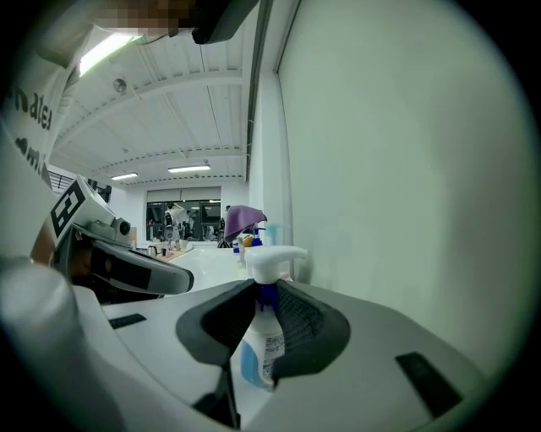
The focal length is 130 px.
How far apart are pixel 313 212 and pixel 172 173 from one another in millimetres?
4950

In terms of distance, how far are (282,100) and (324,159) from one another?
87.9 cm

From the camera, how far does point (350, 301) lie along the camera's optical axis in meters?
0.065

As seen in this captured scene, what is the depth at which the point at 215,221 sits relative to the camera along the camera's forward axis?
4478mm

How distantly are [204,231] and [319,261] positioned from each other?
185.69 inches

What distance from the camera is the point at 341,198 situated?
36.2 cm

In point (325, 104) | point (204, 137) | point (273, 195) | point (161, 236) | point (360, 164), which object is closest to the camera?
point (360, 164)

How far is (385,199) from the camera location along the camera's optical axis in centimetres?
22.3

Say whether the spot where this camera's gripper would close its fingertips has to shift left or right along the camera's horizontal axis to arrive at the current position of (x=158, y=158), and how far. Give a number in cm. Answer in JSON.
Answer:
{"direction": "left", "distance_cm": 283.9}

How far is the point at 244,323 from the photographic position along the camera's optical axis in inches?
3.46

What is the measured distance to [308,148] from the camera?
0.546 meters

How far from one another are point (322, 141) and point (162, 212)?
18.164 ft

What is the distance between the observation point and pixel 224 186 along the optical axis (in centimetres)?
449.4

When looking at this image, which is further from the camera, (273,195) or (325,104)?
(273,195)

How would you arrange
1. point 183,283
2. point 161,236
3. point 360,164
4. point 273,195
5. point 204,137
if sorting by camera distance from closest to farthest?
point 183,283 → point 360,164 → point 273,195 → point 204,137 → point 161,236

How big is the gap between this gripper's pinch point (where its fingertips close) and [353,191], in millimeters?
343

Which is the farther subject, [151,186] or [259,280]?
[151,186]

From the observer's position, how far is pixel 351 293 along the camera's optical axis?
30.6 centimetres

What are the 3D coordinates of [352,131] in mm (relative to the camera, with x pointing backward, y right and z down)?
(-283, 238, -248)

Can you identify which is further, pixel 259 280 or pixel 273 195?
pixel 273 195

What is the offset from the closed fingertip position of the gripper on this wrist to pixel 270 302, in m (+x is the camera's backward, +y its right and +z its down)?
(0.004, 0.009, 0.023)

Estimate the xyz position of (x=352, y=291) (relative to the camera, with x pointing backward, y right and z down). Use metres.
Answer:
(-0.305, 0.242, 0.214)

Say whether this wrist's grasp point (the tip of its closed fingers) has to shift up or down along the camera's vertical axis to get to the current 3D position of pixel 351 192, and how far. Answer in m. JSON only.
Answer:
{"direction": "up", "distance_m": 0.126}

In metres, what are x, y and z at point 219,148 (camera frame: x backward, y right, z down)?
(-2.799, -1.219, -1.709)

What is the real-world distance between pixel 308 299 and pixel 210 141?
3260 mm

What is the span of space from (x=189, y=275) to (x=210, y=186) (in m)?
4.976

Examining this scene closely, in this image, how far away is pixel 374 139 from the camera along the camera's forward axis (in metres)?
0.226
